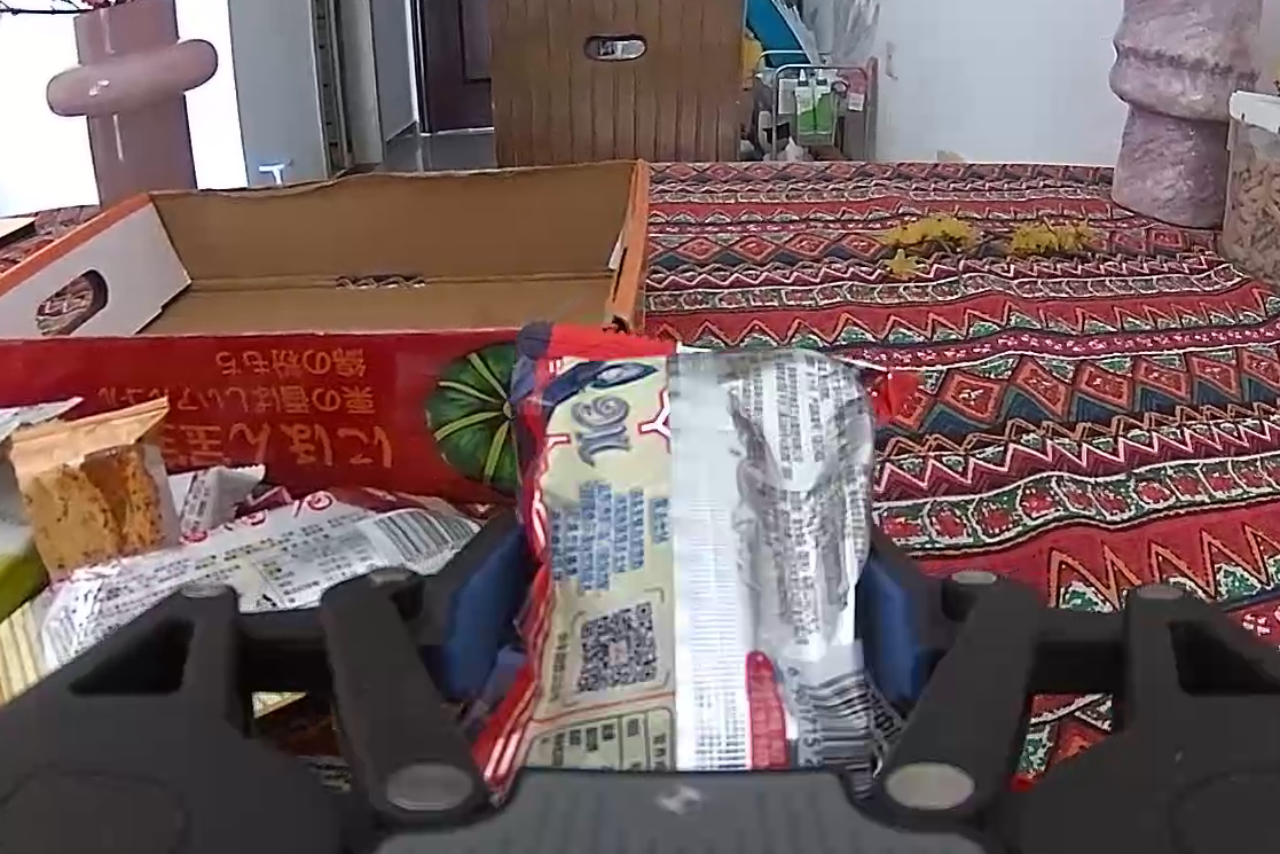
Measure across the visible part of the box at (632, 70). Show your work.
Physical size: about 38.1 cm
Opposite edges: (491, 74), (743, 68)
Size in pixels = sqrt((743 - 491)^2 + (74 - 68)^2) = 252 px
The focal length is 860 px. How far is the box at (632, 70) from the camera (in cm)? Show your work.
Depth = focal length * physical size / size in pixels = 860 * 38.1 / 252 = 130.0 cm
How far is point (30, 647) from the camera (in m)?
0.162
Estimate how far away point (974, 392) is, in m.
0.363
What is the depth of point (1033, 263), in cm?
51.8
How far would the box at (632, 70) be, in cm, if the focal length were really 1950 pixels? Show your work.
Depth = focal length * physical size / size in pixels = 1950 * 38.1 / 252 = 294.8 cm
